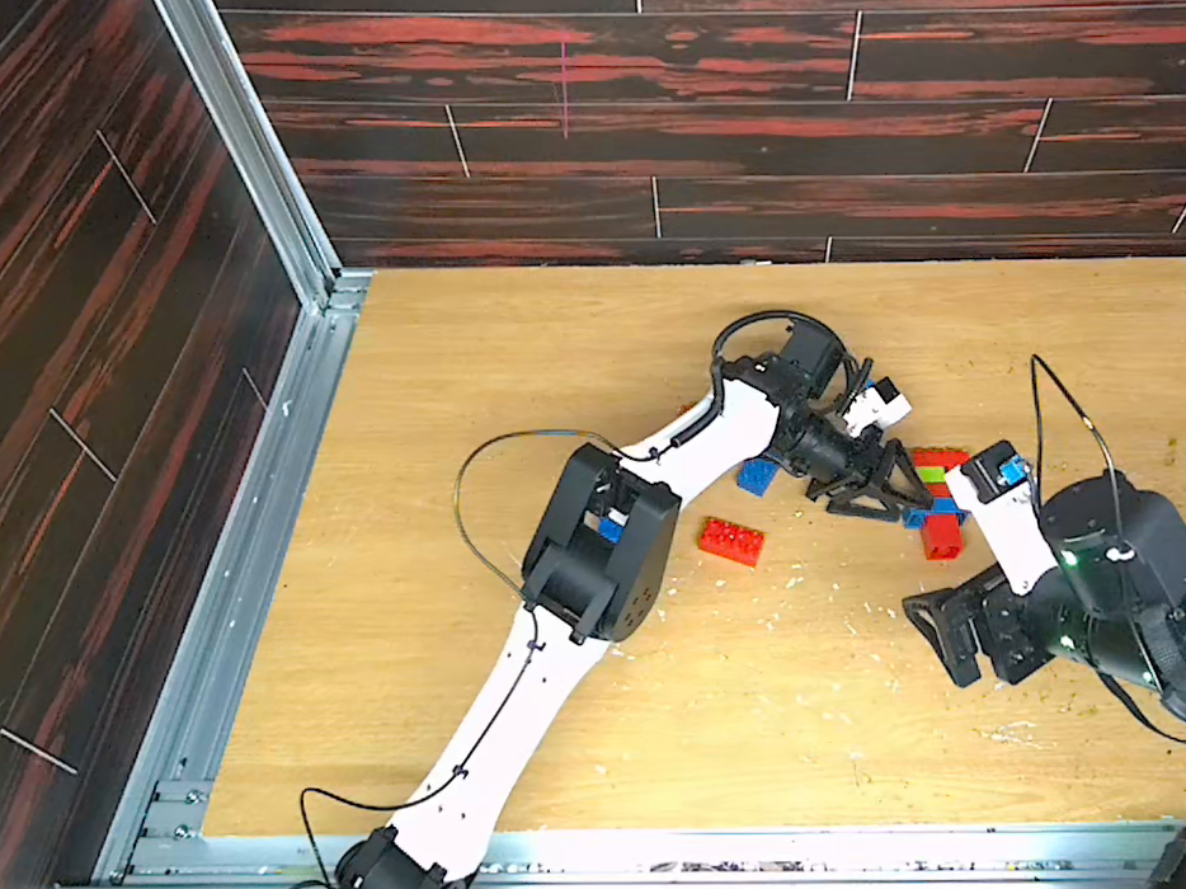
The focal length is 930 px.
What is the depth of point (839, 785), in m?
0.839
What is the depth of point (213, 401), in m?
1.011
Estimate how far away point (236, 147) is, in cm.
105.4
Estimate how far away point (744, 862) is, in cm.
81.9
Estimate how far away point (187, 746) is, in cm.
87.9
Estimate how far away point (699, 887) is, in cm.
80.7
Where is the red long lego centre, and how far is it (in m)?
(720, 537), 0.967 m
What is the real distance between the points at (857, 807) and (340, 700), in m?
0.495
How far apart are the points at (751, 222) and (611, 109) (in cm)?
24.1
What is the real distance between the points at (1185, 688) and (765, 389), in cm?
43.5
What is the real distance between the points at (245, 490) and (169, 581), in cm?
15.7
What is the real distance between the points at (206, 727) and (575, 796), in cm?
36.5
